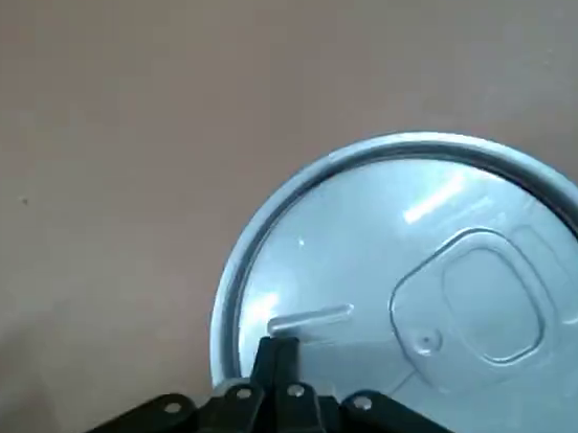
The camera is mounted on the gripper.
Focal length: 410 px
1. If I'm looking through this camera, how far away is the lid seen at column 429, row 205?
Depth: 17.0 cm.
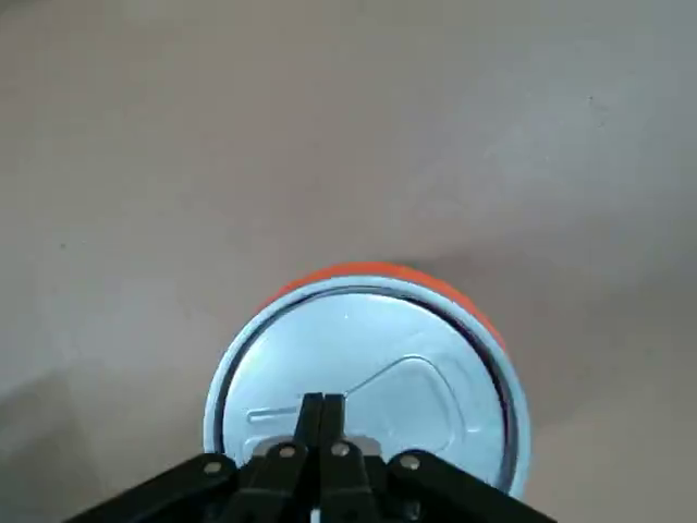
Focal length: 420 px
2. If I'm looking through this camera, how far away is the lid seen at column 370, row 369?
Depth: 20.7 cm.
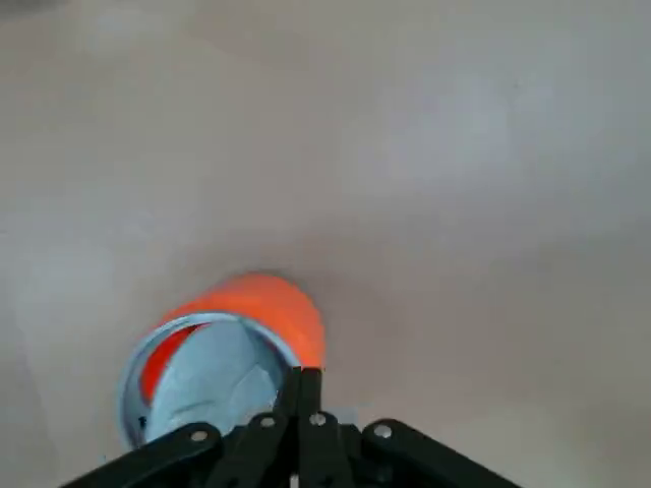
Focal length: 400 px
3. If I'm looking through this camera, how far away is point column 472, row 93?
Depth: 50.8 cm.
